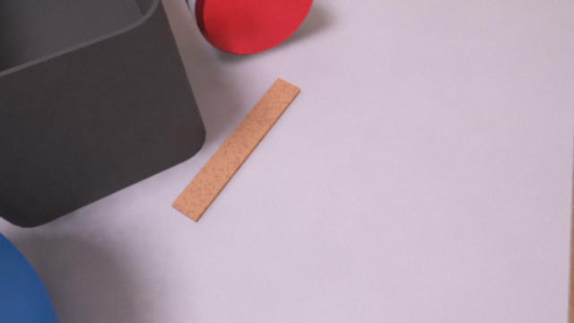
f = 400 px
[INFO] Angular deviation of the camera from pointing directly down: 30 degrees
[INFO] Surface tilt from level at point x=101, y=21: 0 degrees
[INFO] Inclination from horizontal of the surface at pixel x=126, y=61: 90 degrees
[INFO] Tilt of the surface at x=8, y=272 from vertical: 4 degrees
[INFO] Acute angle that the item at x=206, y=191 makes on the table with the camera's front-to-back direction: 34 degrees
